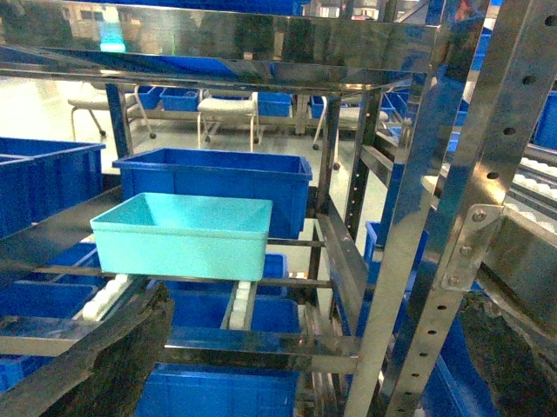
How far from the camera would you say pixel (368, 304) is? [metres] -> It's roughly 0.460 metres from the lens.
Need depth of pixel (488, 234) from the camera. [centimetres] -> Depth: 41.1 centimetres.
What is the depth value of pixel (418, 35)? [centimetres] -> About 28.4 centimetres.
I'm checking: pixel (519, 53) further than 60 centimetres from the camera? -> Nope
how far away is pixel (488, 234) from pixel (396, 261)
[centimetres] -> 11.8 centimetres
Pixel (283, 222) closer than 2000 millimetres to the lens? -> Yep
